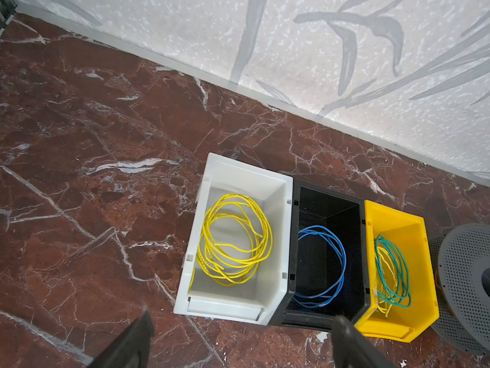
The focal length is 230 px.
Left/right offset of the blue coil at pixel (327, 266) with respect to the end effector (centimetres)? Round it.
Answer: Something like 15 centimetres right.
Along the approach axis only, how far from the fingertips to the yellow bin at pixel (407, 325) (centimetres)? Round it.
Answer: Estimated 17 centimetres.
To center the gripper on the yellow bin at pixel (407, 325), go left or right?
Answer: My answer: right.
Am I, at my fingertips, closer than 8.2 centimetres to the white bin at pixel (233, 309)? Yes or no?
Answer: No.
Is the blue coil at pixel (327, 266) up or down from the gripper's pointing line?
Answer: In gripper coordinates, pointing straight at the blue coil at pixel (327, 266) requires the gripper to move down.
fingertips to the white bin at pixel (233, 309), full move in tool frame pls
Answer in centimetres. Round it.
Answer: Measured from the fingertips in the gripper's frame, the white bin at pixel (233, 309) lies 1 centimetre left, 15 centimetres down and 13 centimetres forward.
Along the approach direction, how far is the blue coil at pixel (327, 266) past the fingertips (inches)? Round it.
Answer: I'd say 9 inches.
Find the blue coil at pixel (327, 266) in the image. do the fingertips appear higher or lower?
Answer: In the image, the fingertips appear lower than the blue coil at pixel (327, 266).
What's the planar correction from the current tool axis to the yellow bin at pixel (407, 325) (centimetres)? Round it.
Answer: It's 26 centimetres right and 23 centimetres down in the gripper's frame.
